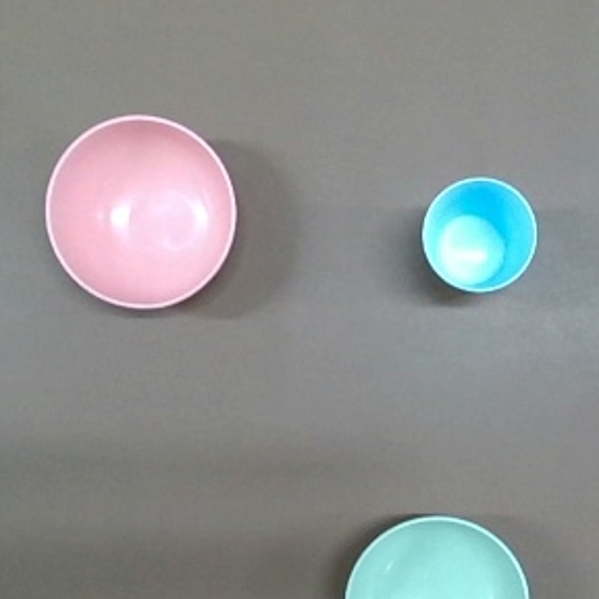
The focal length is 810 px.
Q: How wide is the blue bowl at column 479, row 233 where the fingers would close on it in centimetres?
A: Approx. 8.1 centimeters.
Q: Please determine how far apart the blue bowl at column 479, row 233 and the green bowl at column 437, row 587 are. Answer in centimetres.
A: Approx. 27.5 centimeters.
